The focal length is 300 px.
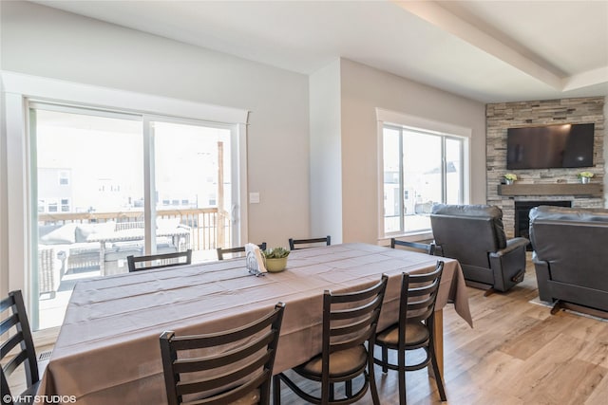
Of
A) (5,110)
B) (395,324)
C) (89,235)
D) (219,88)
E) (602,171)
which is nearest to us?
(395,324)

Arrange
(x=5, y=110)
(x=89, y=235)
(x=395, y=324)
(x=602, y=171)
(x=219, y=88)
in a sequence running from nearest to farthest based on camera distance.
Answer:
1. (x=395, y=324)
2. (x=5, y=110)
3. (x=89, y=235)
4. (x=219, y=88)
5. (x=602, y=171)

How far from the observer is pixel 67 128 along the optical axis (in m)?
2.74

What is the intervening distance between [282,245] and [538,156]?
5.34m

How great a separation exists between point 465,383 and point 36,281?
11.6ft

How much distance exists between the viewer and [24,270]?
247 cm

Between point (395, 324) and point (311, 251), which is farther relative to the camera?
point (311, 251)

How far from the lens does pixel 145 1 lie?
2477 millimetres

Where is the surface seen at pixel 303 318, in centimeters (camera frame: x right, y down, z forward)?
(0, 56, 144)

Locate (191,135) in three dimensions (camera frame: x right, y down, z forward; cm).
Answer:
(-127, -76, 335)

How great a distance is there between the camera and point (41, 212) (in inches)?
104

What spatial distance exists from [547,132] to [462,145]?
1787mm

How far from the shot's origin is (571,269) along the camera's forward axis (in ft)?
9.65

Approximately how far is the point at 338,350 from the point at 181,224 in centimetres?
245

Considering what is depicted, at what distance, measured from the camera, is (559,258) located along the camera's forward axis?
2.98m

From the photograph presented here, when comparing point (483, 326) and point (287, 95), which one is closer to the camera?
point (483, 326)

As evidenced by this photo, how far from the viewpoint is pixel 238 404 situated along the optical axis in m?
1.20

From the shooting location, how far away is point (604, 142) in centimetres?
546

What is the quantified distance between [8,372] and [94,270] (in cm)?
187

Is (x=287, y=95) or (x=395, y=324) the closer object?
(x=395, y=324)

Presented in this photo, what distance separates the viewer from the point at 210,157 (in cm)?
347

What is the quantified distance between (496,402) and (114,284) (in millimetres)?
2369

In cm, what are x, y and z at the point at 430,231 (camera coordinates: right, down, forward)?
(206, 48, 482)
